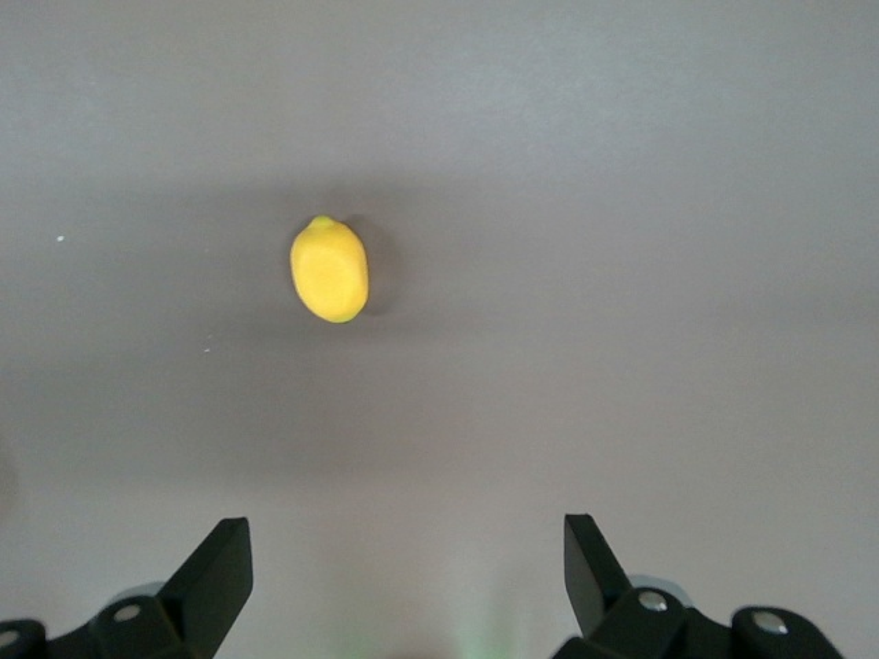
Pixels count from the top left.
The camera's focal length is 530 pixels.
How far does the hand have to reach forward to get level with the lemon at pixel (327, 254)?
Around 28.2 centimeters
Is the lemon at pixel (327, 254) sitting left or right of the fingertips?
Left
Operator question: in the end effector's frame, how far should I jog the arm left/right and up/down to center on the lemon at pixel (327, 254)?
Left by 8.0 centimeters, then up by 9.1 centimeters
